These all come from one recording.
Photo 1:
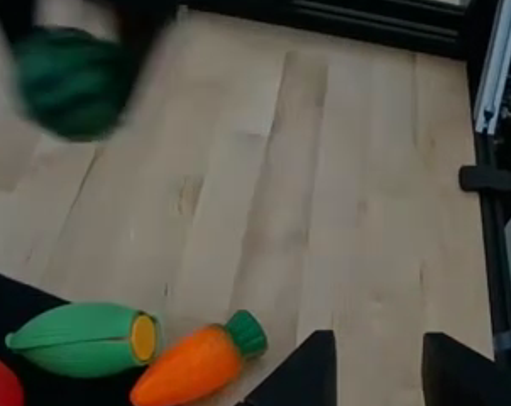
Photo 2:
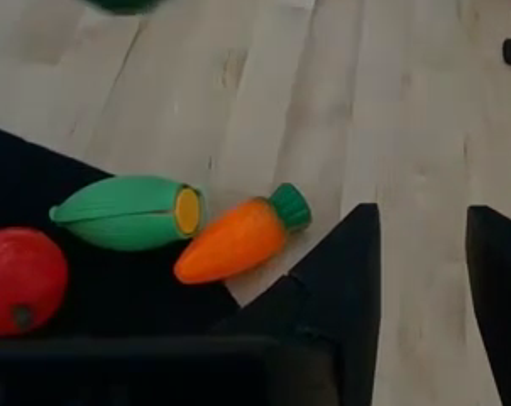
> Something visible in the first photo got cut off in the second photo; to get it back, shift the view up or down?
Up.
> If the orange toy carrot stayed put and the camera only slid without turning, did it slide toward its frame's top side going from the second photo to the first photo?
Yes.
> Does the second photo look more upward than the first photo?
No.
